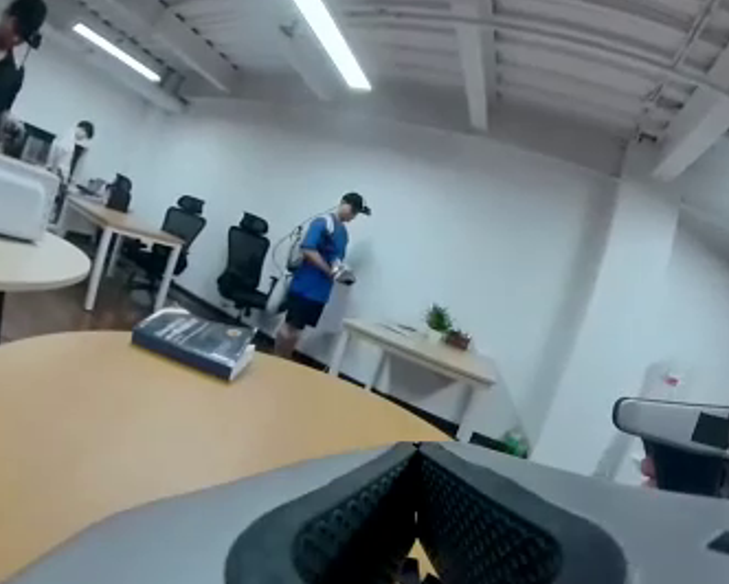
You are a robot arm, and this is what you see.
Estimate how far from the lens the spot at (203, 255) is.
157 in.
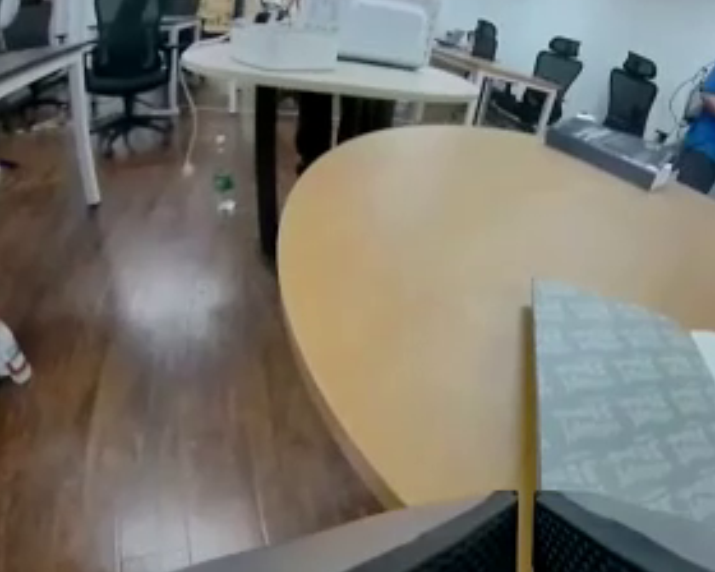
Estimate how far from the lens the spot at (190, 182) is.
89 in.
